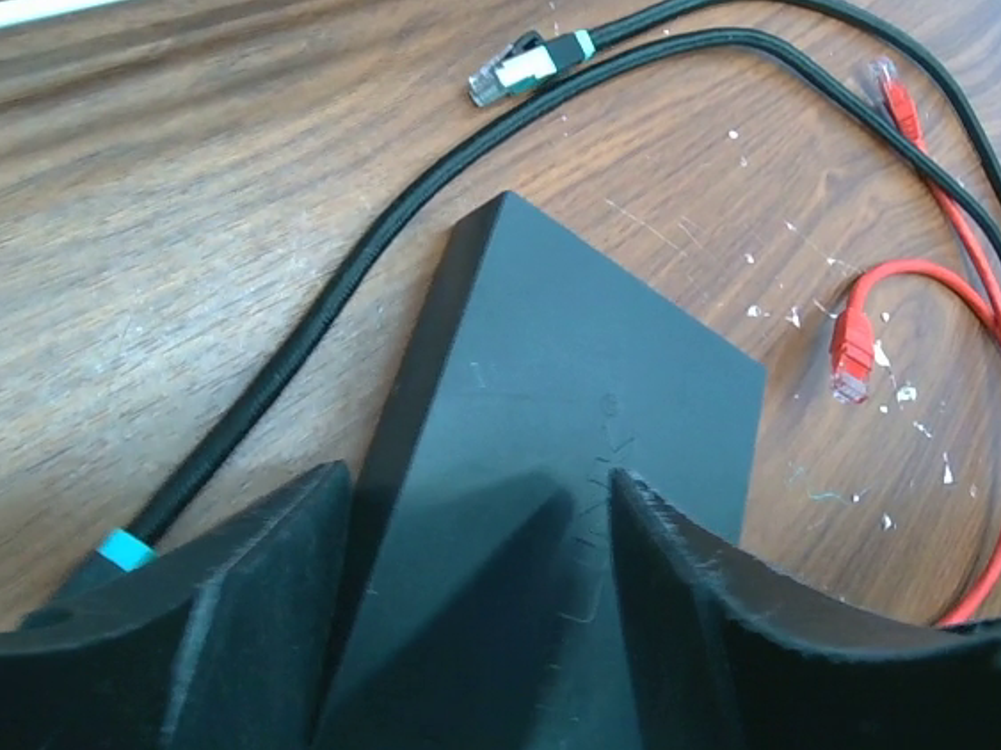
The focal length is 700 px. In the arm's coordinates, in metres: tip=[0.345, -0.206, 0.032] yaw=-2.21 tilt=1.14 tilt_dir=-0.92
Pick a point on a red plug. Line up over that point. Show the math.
Red plug: pixel (850, 349)
Where the gripper would land: (478, 482)
Error right in the image ≈ 0.162 m
Error up in the image ≈ 0.055 m
Image right, in the arm's axes = (cos(yaw), sin(yaw)) = (cos(-2.21), sin(-2.21)) = (-0.597, -0.803)
Image up, in the arm's axes = (-sin(yaw), cos(yaw)) = (0.803, -0.597)
Move = error right × image right + error up × image up = 0.162 × (-0.597, -0.803) + 0.055 × (0.803, -0.597) = (-0.053, -0.163) m
Target = tip + move = (0.345, -0.206) + (-0.053, -0.163) = (0.292, -0.369) m
Length of the move = √((-0.053)² + (-0.163)²) = 0.171 m
Already lined up (within 0.02 m)? 0.171 ≥ 0.02, so no
